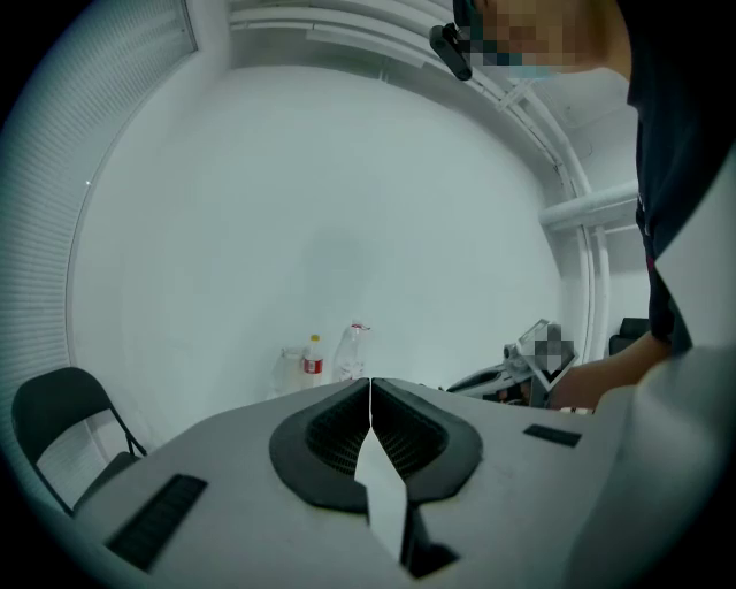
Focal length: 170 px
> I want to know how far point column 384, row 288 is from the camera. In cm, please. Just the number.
68.5
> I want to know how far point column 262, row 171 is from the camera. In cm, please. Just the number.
56.1
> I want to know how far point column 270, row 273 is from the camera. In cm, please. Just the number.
56.1
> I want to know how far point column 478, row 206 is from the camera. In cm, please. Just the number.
89.9
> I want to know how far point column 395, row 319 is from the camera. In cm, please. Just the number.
69.4
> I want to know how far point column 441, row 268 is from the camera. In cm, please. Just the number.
77.5
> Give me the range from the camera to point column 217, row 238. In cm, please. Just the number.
50.4
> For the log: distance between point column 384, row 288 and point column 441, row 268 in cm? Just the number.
30.4
